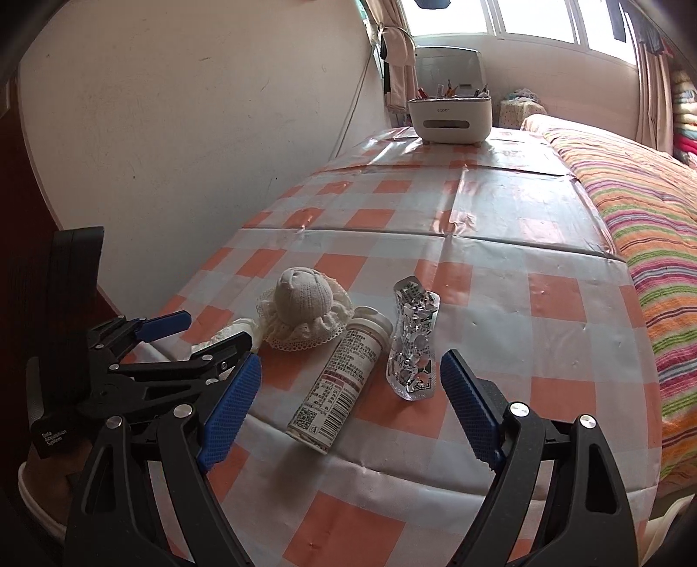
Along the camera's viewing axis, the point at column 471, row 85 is 1311 mm out.
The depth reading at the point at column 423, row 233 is 301 mm.
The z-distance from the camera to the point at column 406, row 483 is 123 mm.
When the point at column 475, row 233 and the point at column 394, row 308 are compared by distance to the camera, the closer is the point at column 394, row 308.
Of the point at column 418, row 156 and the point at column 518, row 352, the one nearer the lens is the point at column 518, row 352.
